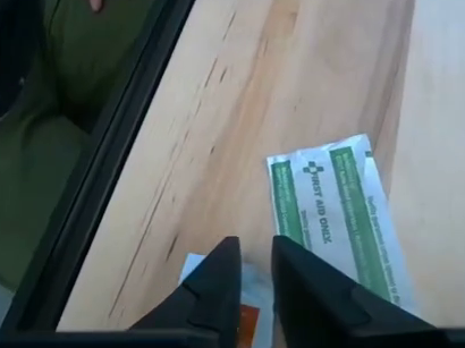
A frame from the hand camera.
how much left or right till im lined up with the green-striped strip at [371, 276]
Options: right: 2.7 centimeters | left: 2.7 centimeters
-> right: 2.7 centimeters
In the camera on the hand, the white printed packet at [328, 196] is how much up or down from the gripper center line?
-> up: 1.6 centimeters
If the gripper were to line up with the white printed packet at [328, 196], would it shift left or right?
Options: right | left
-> right
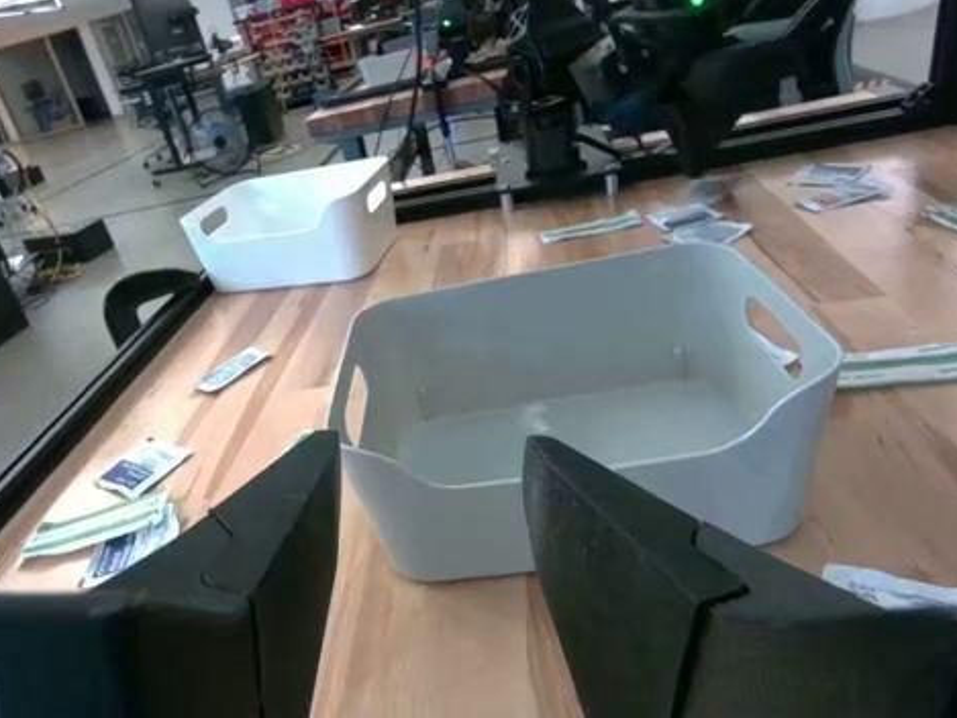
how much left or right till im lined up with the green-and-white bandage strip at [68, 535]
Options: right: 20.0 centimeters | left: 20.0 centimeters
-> left: 20.0 centimeters
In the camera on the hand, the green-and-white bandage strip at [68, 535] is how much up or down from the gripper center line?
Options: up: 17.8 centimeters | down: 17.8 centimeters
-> down: 17.8 centimeters
